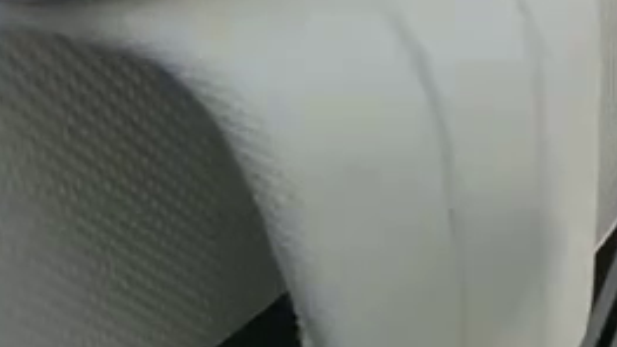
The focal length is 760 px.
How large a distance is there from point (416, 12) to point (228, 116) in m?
0.031

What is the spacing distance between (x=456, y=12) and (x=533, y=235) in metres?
0.039

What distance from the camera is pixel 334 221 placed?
0.082 metres

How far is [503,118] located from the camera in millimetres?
105

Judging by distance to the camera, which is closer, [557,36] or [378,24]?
[378,24]

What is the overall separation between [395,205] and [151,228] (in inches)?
1.64

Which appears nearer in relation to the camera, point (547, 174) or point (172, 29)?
point (172, 29)

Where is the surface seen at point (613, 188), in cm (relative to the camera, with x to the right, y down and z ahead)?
(6.8, 0.4, 16.1)

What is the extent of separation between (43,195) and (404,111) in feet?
0.168

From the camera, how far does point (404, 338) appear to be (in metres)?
0.093

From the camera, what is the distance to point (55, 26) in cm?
8.8

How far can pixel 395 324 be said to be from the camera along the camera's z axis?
0.091 metres

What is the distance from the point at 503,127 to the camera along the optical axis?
0.105m

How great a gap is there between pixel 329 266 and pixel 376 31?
0.095ft

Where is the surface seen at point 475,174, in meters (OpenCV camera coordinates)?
(0.023, 0.000, 0.101)

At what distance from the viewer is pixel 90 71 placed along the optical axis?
0.340 feet

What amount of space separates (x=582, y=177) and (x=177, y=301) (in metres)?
0.071

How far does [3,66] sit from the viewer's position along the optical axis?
102 mm

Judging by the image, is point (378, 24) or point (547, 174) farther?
point (547, 174)

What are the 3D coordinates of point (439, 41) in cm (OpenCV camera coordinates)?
(1.7, -1.7, 9.6)

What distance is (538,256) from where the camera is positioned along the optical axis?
0.387ft
